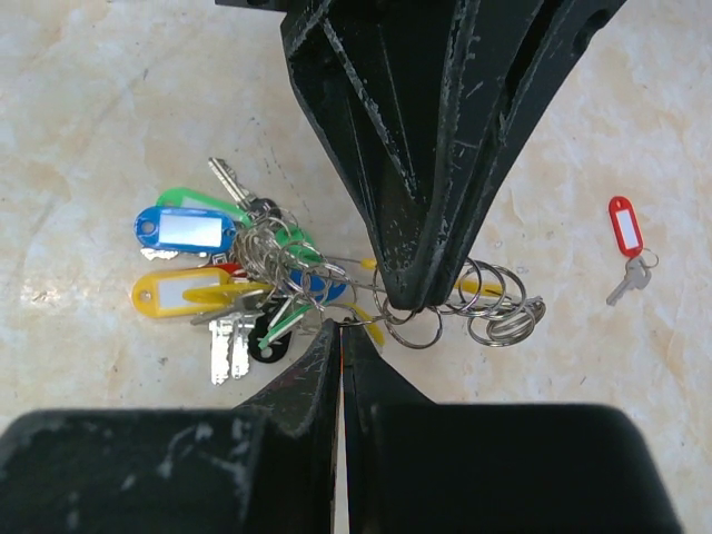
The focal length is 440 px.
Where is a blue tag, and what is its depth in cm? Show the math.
Pixel: (164, 228)
Edges: (134, 226), (235, 234)
Size in the image = sqrt((235 - 134)^2 + (234 - 226)^2) = 101 px
True size: about 4.8 cm
Depth = focal length * true size / size in the image = 440 * 4.8 / 101 = 20.9 cm
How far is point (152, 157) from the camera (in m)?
0.23
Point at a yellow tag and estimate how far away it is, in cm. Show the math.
Pixel: (157, 295)
Edges: (179, 271), (183, 315)
Size in the image = sqrt((183 - 179)^2 + (315 - 271)^2) = 44 px
True size: about 2.2 cm
Depth = focal length * true size / size in the image = 440 * 2.2 / 44 = 22.0 cm
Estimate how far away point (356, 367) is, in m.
0.10
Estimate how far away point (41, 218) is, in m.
0.20
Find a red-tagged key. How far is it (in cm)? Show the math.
Pixel: (621, 211)
Edges: (617, 196), (634, 256)
Size in the image = sqrt((634 - 617)^2 + (256 - 196)^2) = 62 px
True size: about 4.8 cm
Depth = focal length * true size / size in the image = 440 * 4.8 / 62 = 34.1 cm
